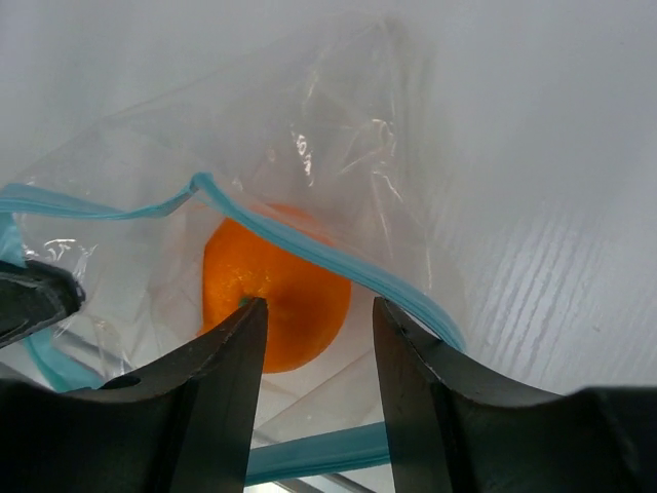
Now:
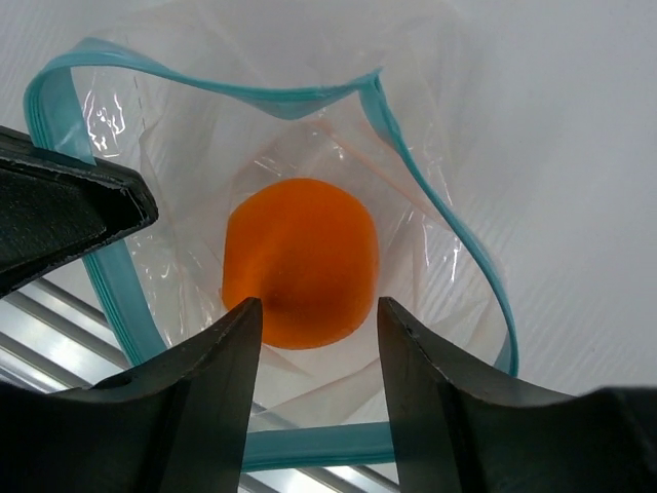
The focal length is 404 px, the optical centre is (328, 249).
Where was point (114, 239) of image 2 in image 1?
moved
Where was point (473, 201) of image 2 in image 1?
[418, 184]
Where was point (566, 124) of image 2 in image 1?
[499, 84]
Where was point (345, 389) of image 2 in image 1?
[326, 402]
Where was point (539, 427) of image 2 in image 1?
on the gripper
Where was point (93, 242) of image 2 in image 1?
moved
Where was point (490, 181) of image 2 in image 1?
[431, 159]
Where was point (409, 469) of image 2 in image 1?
on the gripper
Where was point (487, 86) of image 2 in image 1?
[407, 67]
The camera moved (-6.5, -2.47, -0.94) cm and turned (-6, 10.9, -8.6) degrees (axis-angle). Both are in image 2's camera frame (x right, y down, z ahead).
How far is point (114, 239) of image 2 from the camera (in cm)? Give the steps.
Same point in image 1: it moved, so can't triangulate
Estimated depth ≈ 10.9 cm
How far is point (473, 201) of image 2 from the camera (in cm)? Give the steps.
Same point in image 1: (418, 184)
Lens distortion: small
Without the rotation = (418, 184) rotated by (6, -10.9, 8.6) degrees = (353, 151)
Parallax in x = 353 − 473 = -120 px
Pixels from centre = 353 − 328 = 25 px
Depth = (focal length × move right − pixels from centre × move ahead) / parallax = (404 × (-6.5) − 25 × (-0.94)) / (-120) = (-2626 − (-23.5)) / (-120) = -2602.5 / (-120) = 21.7 cm
